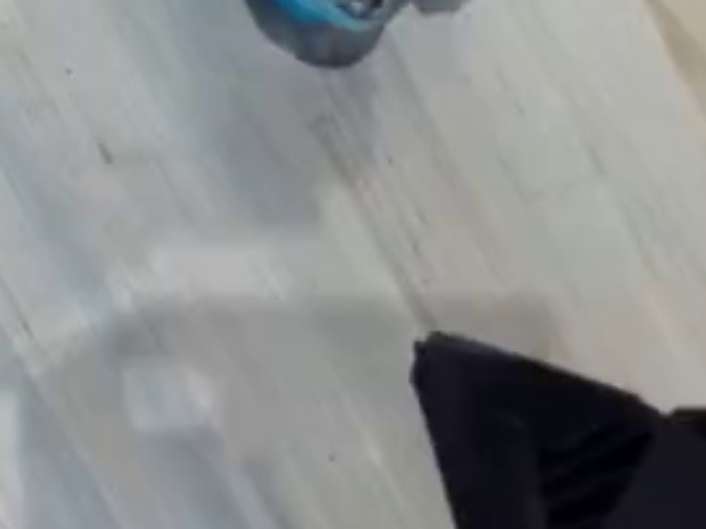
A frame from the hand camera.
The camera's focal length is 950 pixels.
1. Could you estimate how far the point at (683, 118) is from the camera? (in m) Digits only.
0.401
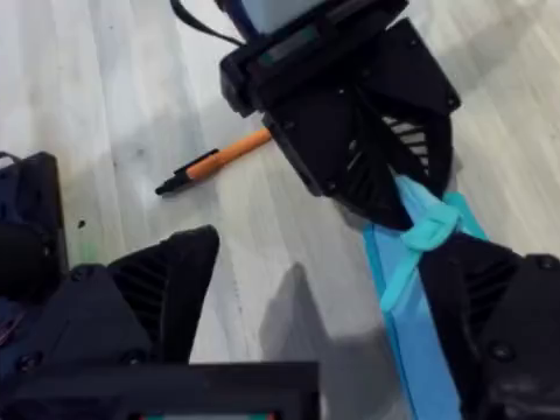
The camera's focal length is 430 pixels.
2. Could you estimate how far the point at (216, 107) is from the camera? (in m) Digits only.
0.380
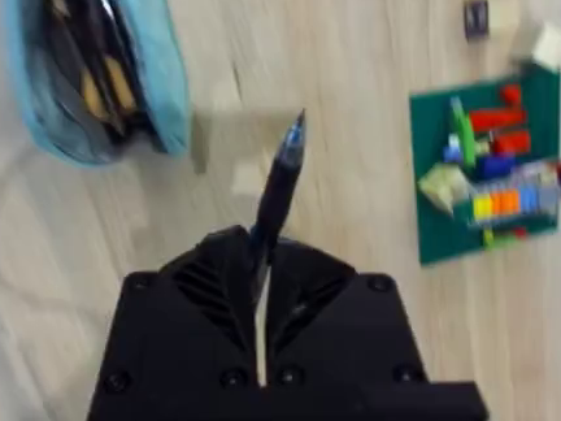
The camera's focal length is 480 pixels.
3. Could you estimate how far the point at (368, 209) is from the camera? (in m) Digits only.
0.435
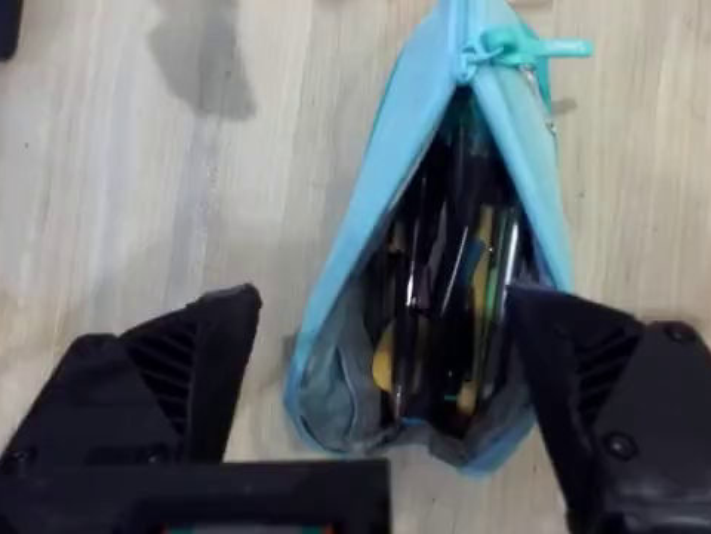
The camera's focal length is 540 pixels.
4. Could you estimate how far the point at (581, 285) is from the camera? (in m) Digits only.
0.283
